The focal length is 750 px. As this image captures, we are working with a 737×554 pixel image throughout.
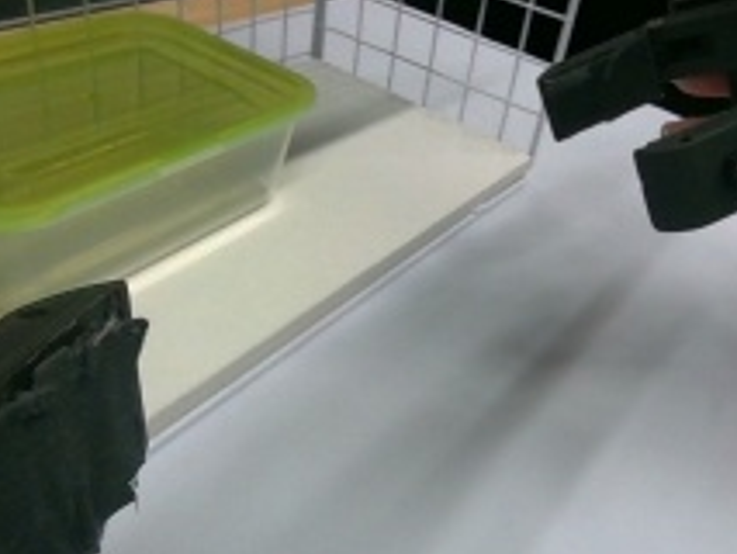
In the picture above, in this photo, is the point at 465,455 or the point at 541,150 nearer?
the point at 465,455

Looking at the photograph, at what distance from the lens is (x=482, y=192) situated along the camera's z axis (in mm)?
371

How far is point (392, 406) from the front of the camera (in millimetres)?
267

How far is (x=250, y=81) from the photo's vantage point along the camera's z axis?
0.312m

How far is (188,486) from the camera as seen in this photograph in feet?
0.758

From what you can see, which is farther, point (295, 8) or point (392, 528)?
point (295, 8)

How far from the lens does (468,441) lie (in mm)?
258

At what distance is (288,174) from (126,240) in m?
0.102

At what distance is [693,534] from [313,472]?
12.6 centimetres

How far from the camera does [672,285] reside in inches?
13.79

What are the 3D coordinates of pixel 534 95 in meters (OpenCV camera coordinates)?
(0.110, -0.119, 0.486)

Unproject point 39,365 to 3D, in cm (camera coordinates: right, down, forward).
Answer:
(-3.1, 0.8, 7.4)

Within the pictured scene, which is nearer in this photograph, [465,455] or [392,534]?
[392,534]

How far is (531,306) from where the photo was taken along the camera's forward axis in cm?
32.4

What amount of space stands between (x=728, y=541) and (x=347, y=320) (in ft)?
0.520

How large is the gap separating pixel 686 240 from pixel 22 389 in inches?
14.80

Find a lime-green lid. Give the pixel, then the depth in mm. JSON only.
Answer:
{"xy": [53, 133], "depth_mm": 314}

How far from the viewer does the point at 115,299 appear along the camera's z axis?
89 millimetres
